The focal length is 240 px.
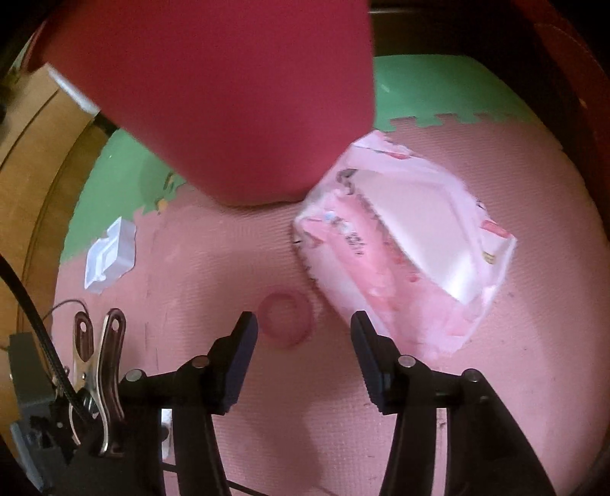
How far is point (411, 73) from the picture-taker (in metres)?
0.210

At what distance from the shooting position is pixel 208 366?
0.070m

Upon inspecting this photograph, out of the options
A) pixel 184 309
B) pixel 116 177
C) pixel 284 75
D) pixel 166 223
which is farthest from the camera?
pixel 116 177

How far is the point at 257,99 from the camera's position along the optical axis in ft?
0.302

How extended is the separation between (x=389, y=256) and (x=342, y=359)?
0.239 ft

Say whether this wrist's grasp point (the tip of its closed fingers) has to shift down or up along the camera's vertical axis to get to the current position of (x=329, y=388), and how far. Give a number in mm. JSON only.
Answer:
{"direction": "down", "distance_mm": 50}

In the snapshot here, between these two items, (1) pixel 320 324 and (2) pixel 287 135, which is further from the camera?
(1) pixel 320 324

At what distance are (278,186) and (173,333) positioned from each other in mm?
155

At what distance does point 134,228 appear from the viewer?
0.251 meters

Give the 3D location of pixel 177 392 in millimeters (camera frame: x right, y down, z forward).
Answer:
(-41, 44, 58)

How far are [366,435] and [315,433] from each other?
1.32 inches

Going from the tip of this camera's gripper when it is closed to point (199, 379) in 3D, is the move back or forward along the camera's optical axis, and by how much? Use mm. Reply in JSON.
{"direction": "back", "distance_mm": 65}

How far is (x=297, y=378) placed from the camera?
0.464 ft

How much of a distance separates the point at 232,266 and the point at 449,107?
0.266m

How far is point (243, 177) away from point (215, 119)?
49 mm

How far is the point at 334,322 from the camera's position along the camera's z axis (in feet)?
0.489

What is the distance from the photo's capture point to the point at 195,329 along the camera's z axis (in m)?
0.172

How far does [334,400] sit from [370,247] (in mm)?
98

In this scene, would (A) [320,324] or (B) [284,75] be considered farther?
(A) [320,324]

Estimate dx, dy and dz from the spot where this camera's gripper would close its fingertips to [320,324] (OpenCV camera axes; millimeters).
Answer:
(9, 10, 21)

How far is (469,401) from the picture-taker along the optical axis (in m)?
0.050

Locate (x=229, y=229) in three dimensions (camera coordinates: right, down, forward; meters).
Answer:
(-0.066, -0.022, 0.195)

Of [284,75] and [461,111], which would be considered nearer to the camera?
[284,75]

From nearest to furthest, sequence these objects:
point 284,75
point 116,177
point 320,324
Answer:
point 284,75
point 320,324
point 116,177

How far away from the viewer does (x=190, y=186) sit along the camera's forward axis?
0.237 metres

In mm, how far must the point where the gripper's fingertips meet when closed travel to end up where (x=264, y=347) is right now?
49

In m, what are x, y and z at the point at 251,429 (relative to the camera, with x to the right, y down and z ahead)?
(-0.040, 0.128, 0.135)
